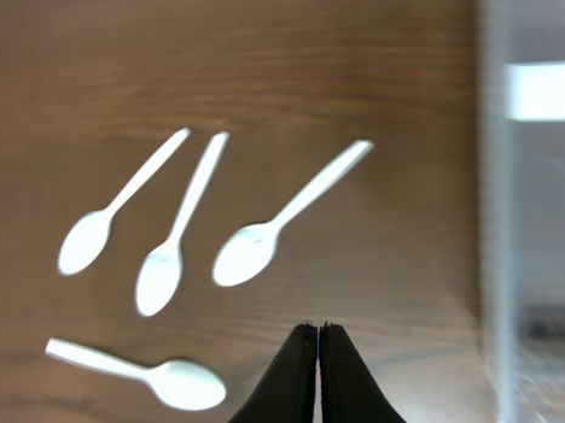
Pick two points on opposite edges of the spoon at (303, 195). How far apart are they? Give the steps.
True size ≈ 16.8 cm
Opposite edges: (216, 283), (360, 140)
Size in the image = √((360 - 216)² + (283 - 140)²) = 203 px
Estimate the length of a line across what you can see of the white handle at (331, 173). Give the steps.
True size ≈ 10.2 cm
Opposite edges: (274, 224), (367, 141)
Size in the image = √((367 - 274)² + (224 - 141)²) = 125 px
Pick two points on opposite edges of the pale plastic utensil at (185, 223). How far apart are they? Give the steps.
True size ≈ 16.2 cm
Opposite edges: (141, 313), (225, 145)
Size in the image = √((225 - 141)² + (313 - 145)²) = 188 px
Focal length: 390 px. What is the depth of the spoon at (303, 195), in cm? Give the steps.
Depth = focal length × true size / size in the image = 390 × 16.8 / 203 = 32.3 cm
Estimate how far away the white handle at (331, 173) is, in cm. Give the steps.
Depth = focal length × true size / size in the image = 390 × 10.2 / 125 = 31.8 cm
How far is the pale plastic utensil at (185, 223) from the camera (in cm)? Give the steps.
Depth = focal length × true size / size in the image = 390 × 16.2 / 188 = 33.6 cm
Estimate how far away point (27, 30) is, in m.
0.39
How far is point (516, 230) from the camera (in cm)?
29.1
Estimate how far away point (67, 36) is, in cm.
38.3
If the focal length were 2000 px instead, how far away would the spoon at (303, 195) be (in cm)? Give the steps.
Depth = focal length × true size / size in the image = 2000 × 16.8 / 203 = 165.5 cm
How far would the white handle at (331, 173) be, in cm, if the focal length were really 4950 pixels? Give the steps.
Depth = focal length × true size / size in the image = 4950 × 10.2 / 125 = 403.9 cm
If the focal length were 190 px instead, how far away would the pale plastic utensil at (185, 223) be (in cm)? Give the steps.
Depth = focal length × true size / size in the image = 190 × 16.2 / 188 = 16.4 cm
